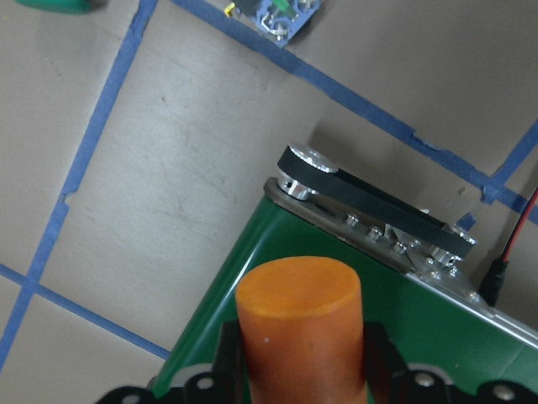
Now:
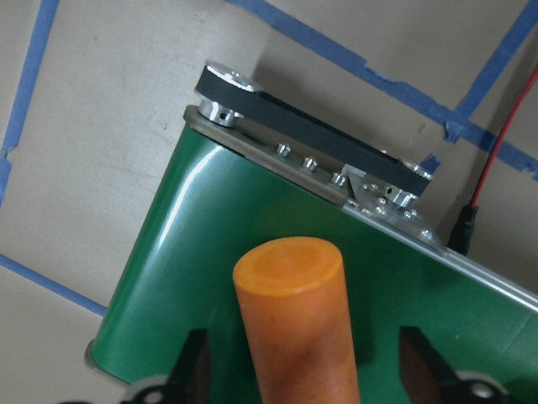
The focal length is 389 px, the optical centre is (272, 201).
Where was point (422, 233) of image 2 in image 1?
[470, 295]
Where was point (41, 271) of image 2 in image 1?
[89, 307]
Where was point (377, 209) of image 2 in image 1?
[432, 273]
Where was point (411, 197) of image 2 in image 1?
[456, 258]
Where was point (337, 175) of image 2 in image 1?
[398, 244]
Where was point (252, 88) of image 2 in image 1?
[329, 170]
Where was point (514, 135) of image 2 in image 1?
out of view
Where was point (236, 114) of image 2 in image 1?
[313, 191]
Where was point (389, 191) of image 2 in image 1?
[437, 253]
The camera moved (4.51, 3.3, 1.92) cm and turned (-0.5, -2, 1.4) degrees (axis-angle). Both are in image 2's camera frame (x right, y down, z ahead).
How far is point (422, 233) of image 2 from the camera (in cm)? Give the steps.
Match in image 1: (470, 295)
Lens distortion: small
Without the rotation = (470, 295) rotated by (0.5, 2, -1.4) degrees = (489, 288)
Parallax in x = 489 - 422 = 67 px
Pixels from centre = 489 - 272 = 217 px
Depth = (focal length * move right - pixels from centre * move ahead) / parallax = (389 * 4.51 - 217 * 1.92) / 67 = (1754.39 - 416.64) / 67 = 1337.75 / 67 = 20.0 cm
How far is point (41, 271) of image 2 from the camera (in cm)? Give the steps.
Match in image 1: (89, 307)
Lens distortion: small
Without the rotation = (89, 307) rotated by (0.5, 2, -1.4) degrees = (108, 306)
Parallax in x = 108 - 41 = 67 px
Pixels from centre = 108 - 272 = -164 px
Depth = (focal length * move right - pixels from centre * move ahead) / parallax = (389 * 4.51 - (-164) * 1.92) / 67 = (1754.39 - (-314.88)) / 67 = 2069.27 / 67 = 30.9 cm
